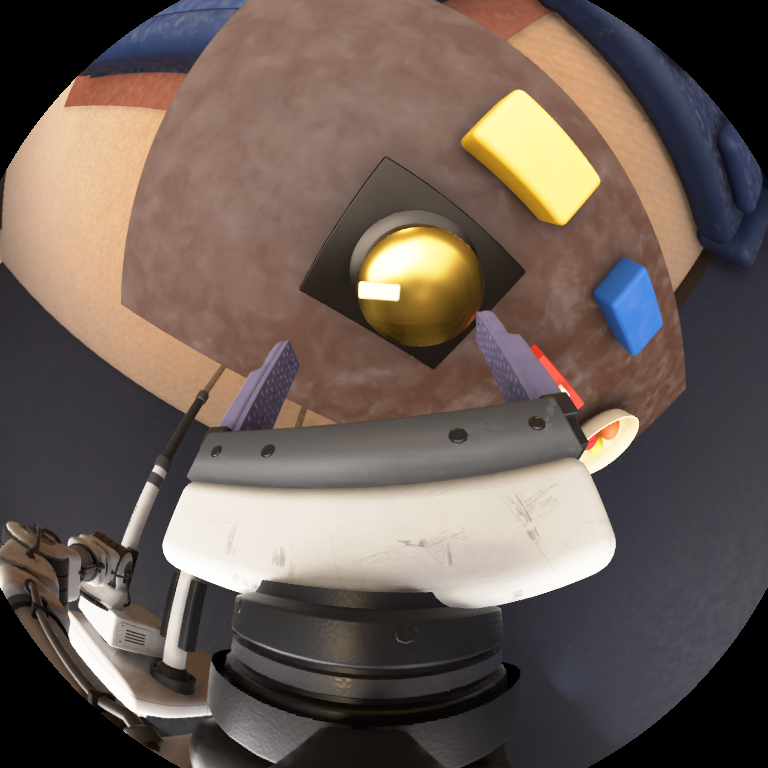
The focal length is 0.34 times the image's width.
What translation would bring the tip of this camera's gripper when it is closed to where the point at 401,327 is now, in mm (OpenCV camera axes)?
(14, -14, 33)

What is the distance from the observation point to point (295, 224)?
221mm

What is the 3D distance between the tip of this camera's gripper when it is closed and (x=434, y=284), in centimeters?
5.4

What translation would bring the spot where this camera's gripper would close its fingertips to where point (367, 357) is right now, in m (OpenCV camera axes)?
(-0.019, -0.007, 0.174)

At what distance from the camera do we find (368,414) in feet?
1.269

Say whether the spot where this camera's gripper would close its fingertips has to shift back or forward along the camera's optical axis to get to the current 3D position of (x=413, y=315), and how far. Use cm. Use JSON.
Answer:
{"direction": "forward", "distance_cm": 2.7}

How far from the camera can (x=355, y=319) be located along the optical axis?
0.238 metres

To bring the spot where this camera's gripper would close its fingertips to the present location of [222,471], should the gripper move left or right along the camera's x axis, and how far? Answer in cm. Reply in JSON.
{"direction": "left", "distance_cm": 4.5}

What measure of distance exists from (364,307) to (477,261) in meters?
0.086

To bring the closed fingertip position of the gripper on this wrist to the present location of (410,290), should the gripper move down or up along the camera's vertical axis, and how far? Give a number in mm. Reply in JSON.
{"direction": "up", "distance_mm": 36}

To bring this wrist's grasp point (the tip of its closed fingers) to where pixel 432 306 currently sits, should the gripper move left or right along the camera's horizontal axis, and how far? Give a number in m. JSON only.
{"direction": "right", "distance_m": 0.035}

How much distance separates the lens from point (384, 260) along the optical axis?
0.503 ft

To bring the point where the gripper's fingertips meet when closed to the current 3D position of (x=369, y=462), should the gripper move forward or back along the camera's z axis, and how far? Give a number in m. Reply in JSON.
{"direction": "back", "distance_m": 0.092}

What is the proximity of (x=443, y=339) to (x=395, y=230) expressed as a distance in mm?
88

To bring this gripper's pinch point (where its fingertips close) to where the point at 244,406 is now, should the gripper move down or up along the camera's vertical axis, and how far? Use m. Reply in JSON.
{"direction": "down", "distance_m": 0.036}

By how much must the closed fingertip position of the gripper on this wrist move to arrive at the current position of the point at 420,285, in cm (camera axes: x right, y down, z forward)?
(2.5, -3.9, 1.3)

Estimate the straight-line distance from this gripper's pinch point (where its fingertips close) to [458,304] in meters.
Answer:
0.064

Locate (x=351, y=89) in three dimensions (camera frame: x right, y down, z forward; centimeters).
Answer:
(-3.0, -27.5, 13.0)

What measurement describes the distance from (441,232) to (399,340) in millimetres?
85

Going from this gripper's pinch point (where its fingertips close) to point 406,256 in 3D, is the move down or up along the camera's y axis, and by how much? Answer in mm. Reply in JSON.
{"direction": "up", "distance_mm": 54}
